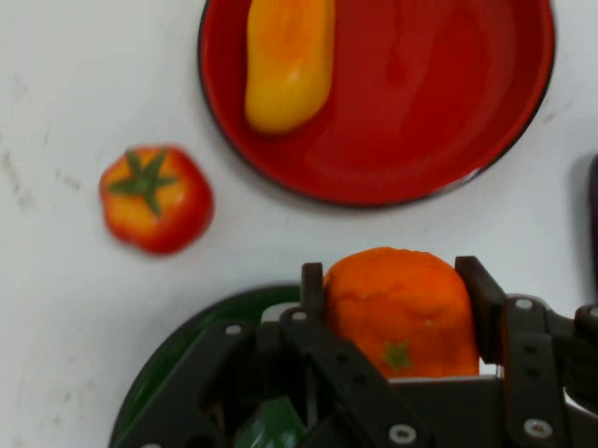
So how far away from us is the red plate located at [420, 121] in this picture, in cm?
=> It's about 39.7cm away.
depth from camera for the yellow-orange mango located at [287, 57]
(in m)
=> 0.375m from the camera.
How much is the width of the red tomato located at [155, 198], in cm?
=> roughly 6.9cm
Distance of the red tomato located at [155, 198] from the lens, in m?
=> Close to 0.358m.
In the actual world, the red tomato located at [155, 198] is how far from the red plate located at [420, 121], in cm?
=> That's roughly 18.9cm.
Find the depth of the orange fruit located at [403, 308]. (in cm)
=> 16.0cm, roughly.
